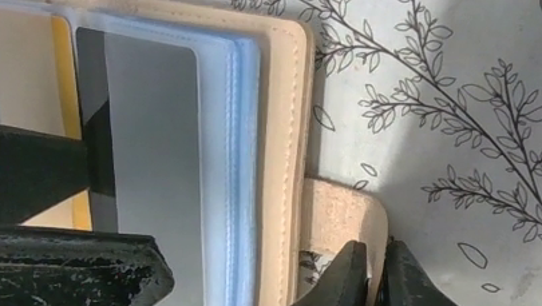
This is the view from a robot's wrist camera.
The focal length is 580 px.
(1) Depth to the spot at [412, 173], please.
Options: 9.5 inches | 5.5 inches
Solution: 5.5 inches
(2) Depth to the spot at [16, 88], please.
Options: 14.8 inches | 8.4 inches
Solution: 8.4 inches
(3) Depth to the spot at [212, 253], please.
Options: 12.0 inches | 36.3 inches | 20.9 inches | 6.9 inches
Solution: 6.9 inches
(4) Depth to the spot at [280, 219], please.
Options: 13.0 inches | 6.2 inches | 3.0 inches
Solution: 6.2 inches
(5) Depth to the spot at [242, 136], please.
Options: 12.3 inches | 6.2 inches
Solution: 6.2 inches
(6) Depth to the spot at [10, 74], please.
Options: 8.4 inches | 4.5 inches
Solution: 8.4 inches
